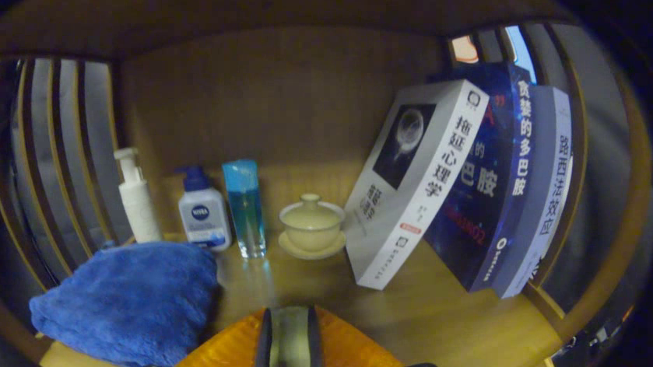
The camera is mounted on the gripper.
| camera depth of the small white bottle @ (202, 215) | 30.6 cm |
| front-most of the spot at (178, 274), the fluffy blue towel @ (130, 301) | The fluffy blue towel @ (130, 301) |
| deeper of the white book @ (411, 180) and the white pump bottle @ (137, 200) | The white pump bottle |
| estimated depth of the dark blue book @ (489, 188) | 21.5 cm |
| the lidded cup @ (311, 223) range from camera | 28.7 cm |
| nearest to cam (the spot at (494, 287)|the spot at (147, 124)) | The spot at (494, 287) |
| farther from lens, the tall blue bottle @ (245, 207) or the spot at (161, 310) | The tall blue bottle @ (245, 207) |
